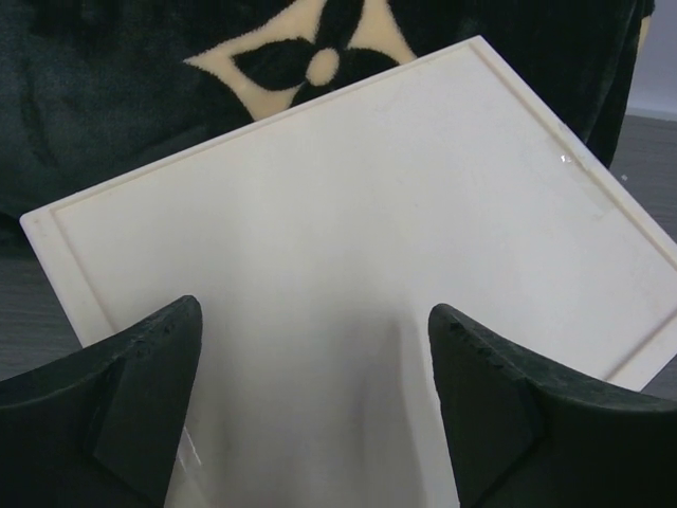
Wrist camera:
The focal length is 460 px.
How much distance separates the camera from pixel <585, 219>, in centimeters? 20.3 cm
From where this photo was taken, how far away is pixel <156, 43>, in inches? 10.1 in
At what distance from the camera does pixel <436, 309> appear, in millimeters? 140 mm
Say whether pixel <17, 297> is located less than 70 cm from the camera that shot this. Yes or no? yes
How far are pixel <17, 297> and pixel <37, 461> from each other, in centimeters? 36.4 cm
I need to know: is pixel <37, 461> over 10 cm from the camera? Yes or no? no
